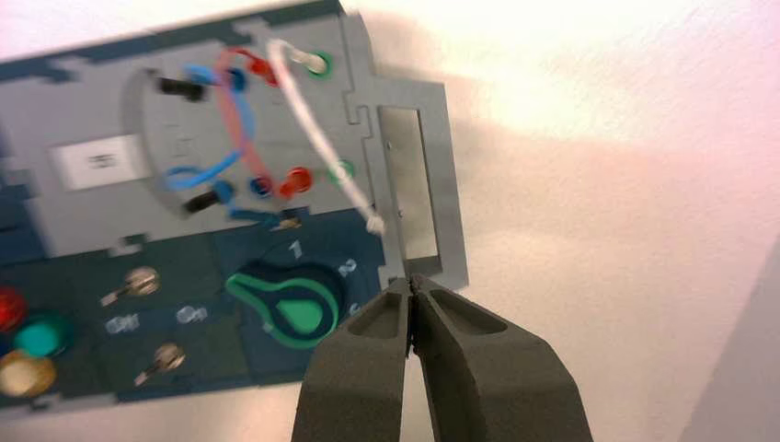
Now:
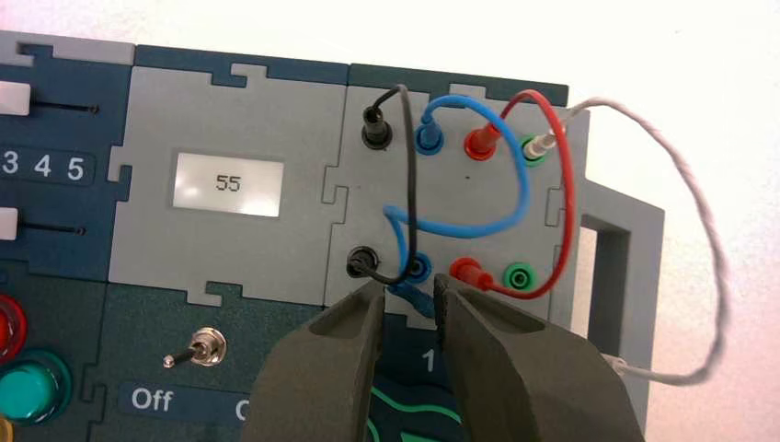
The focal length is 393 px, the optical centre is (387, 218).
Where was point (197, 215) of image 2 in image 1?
[91, 193]
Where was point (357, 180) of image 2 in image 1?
[193, 131]
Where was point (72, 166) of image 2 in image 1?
out of view
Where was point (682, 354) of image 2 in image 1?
[546, 184]
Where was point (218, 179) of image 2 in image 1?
[91, 160]
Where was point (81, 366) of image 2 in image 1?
[68, 315]
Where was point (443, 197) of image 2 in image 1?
[263, 125]
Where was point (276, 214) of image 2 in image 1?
[146, 175]
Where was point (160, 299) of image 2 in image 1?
[96, 259]
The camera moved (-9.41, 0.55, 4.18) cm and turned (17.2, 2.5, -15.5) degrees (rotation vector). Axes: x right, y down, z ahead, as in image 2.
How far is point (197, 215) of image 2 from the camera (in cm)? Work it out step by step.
Match in image 1: (91, 193)
Lens distortion: small
Corrected for the turn = (91, 193) rotated by (-17.2, -2.5, 15.5) degrees = (67, 228)
Parallax in x = 67 - 197 = -130 px
Pixels from centre = 67 - 387 = -320 px
Depth = (focal length × move right - pixels from centre × move ahead) / parallax = (393 × (-9.41) - (-320) × 4.18) / (-130) = (-3698.13 - (-1337.6)) / (-130) = -2360.53 / (-130) = 18.2 cm
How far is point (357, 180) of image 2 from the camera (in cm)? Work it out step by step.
Match in image 1: (193, 131)
Lens distortion: small
Corrected for the turn = (193, 131) rotated by (-17.2, -2.5, 15.5) degrees = (194, 199)
Parallax in x = 194 - 357 = -163 px
Pixels from centre = 194 - 387 = -193 px
Depth = (focal length × move right - pixels from centre × move ahead) / parallax = (393 × (-9.41) - (-193) × 4.18) / (-163) = (-3698.13 - (-806.74)) / (-163) = -2891.39 / (-163) = 17.7 cm
